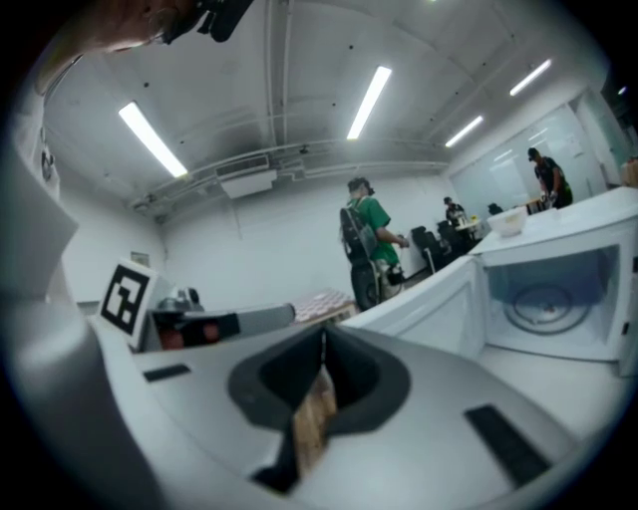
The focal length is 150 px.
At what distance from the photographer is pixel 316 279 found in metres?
2.822

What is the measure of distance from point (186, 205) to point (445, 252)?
5.599 m

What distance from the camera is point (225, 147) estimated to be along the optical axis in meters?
2.087

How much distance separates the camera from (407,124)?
295.8 cm

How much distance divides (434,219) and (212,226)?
547.8 cm

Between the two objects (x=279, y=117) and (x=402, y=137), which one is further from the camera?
(x=402, y=137)

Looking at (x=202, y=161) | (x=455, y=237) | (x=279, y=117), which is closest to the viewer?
(x=279, y=117)

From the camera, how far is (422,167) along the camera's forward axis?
373.3 centimetres

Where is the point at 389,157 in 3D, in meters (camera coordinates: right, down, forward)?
(1.752, -2.421, 3.395)

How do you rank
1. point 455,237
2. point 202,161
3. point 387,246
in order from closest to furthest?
point 387,246 < point 202,161 < point 455,237

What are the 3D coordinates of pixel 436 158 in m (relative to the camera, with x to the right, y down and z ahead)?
(3.737, -3.000, 3.784)

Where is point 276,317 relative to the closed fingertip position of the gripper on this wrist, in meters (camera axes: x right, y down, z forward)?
(-0.039, 0.015, 0.033)

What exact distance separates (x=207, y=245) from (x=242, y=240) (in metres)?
0.761

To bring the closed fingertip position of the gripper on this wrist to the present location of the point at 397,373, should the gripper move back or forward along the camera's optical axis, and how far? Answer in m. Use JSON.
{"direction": "back", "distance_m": 0.054}

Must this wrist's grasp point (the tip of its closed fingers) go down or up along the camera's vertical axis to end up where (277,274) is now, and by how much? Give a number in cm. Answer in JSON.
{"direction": "down", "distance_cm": 40.9}

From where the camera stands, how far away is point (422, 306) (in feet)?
0.670

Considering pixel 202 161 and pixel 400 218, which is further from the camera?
pixel 400 218

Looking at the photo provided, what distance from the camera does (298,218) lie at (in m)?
2.978

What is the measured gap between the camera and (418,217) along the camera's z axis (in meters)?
3.511

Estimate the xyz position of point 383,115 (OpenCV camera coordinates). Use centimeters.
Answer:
(137.8, -306.9, 258.1)

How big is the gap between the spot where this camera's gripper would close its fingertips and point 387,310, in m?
0.145

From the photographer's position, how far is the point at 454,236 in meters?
2.487

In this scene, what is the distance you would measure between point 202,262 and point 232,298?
3.124 feet

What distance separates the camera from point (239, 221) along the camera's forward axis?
2.769 metres

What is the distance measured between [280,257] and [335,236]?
3.830 feet

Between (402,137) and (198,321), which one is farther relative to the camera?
(402,137)

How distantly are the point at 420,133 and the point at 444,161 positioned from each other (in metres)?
1.335
